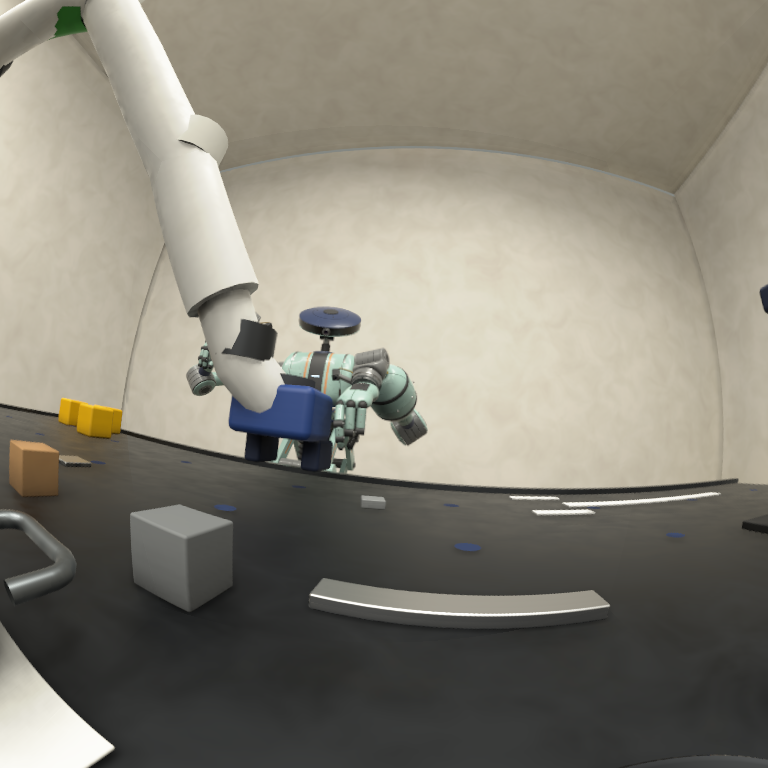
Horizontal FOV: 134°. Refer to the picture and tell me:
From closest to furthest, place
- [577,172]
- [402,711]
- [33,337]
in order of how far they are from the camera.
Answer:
[402,711]
[33,337]
[577,172]

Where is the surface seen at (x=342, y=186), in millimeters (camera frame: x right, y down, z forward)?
(-600, -2856, 4149)

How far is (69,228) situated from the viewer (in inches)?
99.33

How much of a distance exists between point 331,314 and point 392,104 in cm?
405.1

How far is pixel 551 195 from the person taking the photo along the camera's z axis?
372.6cm

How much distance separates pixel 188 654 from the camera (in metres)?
0.097

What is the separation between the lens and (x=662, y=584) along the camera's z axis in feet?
0.558

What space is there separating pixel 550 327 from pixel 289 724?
12.930 feet

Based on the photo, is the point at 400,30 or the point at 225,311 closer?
the point at 225,311

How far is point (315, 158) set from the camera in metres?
4.358

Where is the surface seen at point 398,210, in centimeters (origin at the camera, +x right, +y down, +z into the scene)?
(19.2, -229.5, 394.1)

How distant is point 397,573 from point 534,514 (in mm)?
375

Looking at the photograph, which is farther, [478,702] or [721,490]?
[721,490]

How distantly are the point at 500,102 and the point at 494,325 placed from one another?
3112 mm

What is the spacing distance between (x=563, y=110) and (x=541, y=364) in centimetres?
354.5

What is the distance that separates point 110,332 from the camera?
3.629 meters

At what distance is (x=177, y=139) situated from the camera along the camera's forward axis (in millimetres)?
394

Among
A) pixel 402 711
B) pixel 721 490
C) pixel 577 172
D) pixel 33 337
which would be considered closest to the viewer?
pixel 402 711

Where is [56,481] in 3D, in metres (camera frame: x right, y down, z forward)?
(-0.348, 0.104, 0.214)

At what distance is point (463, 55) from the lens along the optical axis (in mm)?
2415

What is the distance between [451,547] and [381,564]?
101 mm

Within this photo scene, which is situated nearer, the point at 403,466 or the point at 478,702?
the point at 478,702

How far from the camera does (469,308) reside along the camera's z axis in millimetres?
3572
